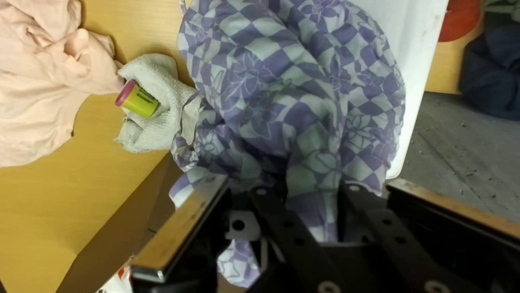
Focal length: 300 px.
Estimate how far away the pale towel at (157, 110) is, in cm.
49.7
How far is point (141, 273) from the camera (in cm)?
8.0
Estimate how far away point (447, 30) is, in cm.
42.9
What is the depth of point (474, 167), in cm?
39.1
